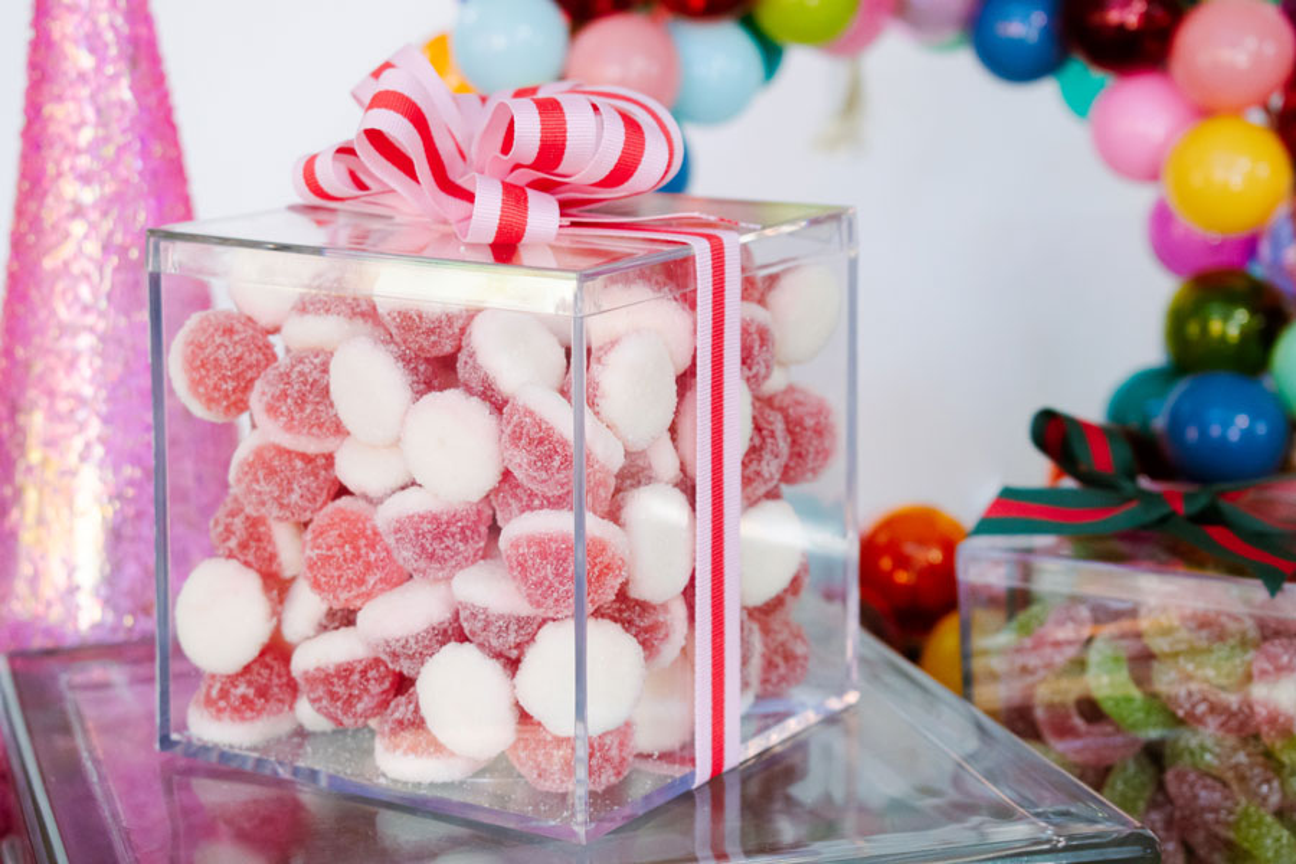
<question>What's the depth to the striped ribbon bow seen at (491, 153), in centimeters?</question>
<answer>55.7cm, roughly.</answer>
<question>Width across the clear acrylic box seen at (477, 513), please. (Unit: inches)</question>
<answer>Approximately 5.6in.</answer>
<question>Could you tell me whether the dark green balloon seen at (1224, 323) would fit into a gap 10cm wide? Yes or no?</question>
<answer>Yes</answer>
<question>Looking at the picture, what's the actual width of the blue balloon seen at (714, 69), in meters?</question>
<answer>Just about 0.037m.</answer>
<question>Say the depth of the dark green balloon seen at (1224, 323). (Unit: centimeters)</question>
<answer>Maybe 80.9cm.</answer>
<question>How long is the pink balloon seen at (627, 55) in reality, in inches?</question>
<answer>My estimate is 1.6in.</answer>
